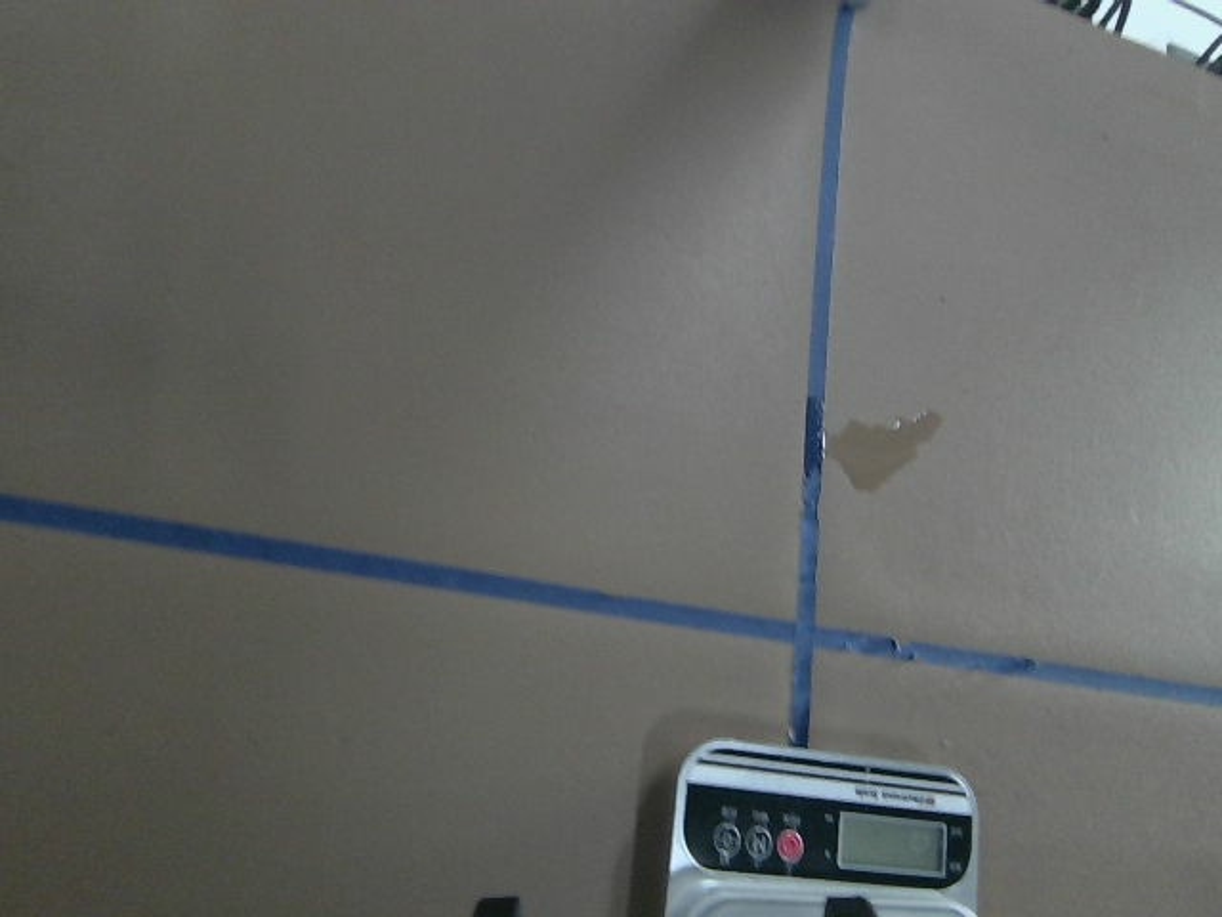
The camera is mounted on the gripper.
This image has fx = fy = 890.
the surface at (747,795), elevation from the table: 2 cm.
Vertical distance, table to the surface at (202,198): 0 cm.
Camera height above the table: 38 cm.
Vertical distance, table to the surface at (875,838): 2 cm.
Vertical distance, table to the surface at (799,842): 2 cm.
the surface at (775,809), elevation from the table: 2 cm.
